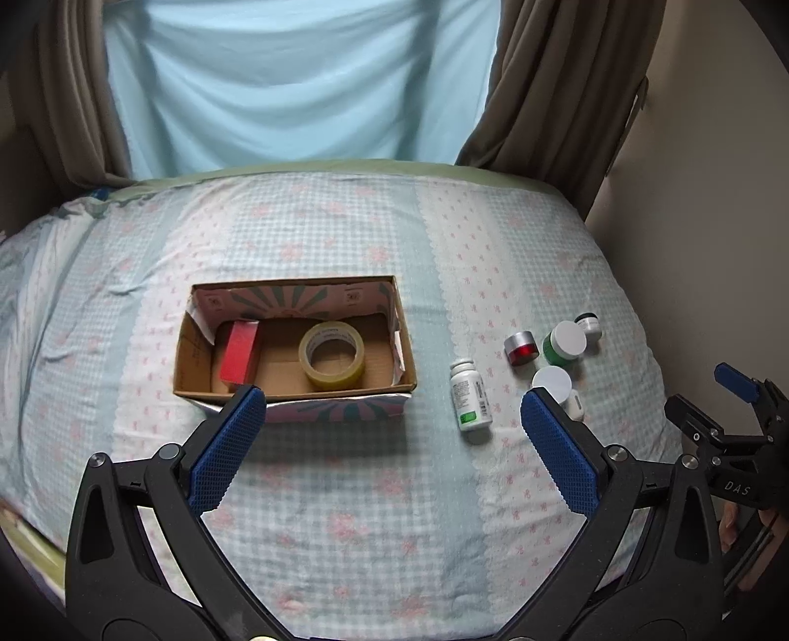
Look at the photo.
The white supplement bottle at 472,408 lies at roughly 39.5cm from the camera.
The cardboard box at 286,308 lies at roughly 45.4cm from the camera.
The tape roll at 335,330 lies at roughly 45.0cm from the camera.
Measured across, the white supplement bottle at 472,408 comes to 4.7cm.
